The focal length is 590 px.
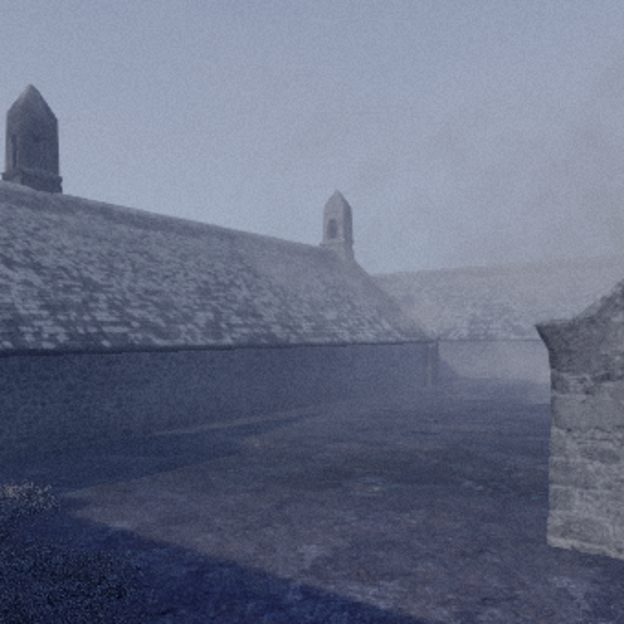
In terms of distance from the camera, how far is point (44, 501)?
10.0 m

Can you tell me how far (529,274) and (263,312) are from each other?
30981mm

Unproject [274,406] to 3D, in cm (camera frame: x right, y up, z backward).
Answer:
(-167, -407, -2448)

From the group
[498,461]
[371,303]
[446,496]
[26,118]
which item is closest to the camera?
[446,496]

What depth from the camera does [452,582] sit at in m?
7.40

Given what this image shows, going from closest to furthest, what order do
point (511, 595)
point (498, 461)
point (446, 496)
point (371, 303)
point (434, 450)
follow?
point (511, 595) < point (446, 496) < point (498, 461) < point (434, 450) < point (371, 303)

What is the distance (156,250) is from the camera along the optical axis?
82.5ft

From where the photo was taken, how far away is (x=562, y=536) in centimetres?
881

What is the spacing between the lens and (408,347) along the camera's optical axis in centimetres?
3594

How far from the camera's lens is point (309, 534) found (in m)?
9.05

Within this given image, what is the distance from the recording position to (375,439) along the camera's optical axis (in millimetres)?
17995

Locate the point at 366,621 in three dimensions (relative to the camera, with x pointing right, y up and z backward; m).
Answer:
(0.58, -3.42, -6.26)

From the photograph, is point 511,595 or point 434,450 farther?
point 434,450

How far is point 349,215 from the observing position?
42021 millimetres

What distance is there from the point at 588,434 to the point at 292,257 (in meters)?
27.3

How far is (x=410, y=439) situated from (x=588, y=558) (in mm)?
9708

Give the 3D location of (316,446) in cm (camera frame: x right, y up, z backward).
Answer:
(7, -393, -1665)

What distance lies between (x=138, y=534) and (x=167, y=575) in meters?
1.75

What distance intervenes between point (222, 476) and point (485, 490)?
5555mm

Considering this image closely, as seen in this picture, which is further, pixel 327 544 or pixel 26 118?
pixel 26 118

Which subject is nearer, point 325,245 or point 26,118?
point 26,118

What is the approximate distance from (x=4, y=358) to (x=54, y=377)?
155 cm

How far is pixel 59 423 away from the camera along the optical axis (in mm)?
15798
